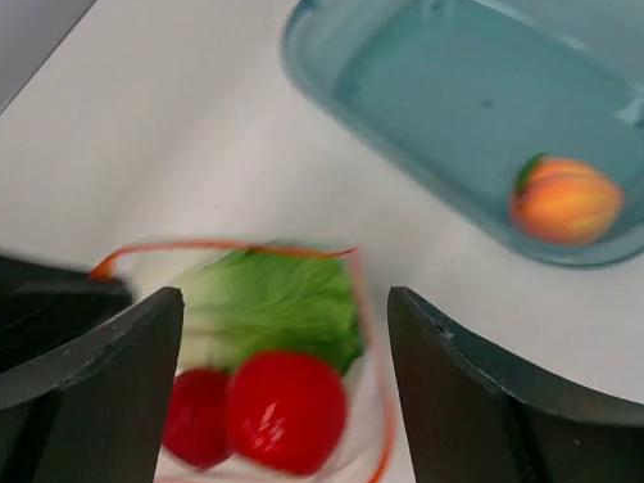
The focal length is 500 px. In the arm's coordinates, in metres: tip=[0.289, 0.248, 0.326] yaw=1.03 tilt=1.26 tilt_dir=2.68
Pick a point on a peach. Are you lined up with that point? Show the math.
Peach: at (566, 201)
Where the gripper would land if lowered straight down: (374, 380)
Error right in the image ≈ 0.154 m
Error up in the image ≈ 0.117 m
Image right, in the arm's axes = (cos(yaw), sin(yaw)) = (cos(1.03), sin(1.03)) = (0.515, 0.857)
Image up, in the arm's axes = (-sin(yaw), cos(yaw)) = (-0.857, 0.515)
Move = error right × image right + error up × image up = 0.154 × (0.515, 0.857) + 0.117 × (-0.857, 0.515) = (-0.021, 0.192) m
Target = tip + move = (0.289, 0.248) + (-0.021, 0.192) = (0.268, 0.440) m
Distance to move = √((-0.021)² + 0.192²) = 0.193 m
Lined up (within 0.02 m)? 0.193 ≥ 0.02, so no
